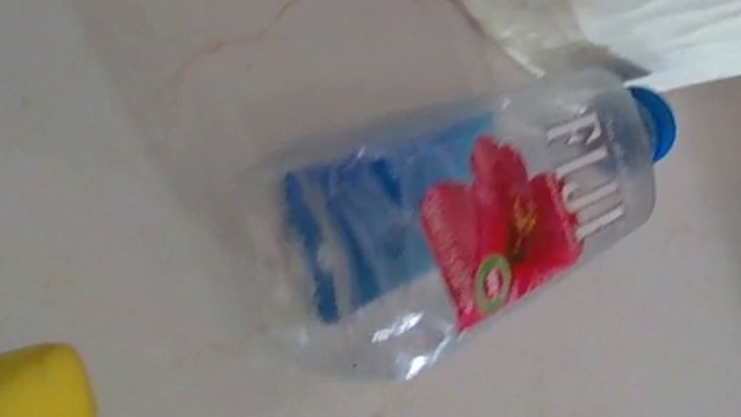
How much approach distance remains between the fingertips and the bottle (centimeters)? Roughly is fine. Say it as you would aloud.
seven centimetres
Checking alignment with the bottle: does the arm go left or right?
left
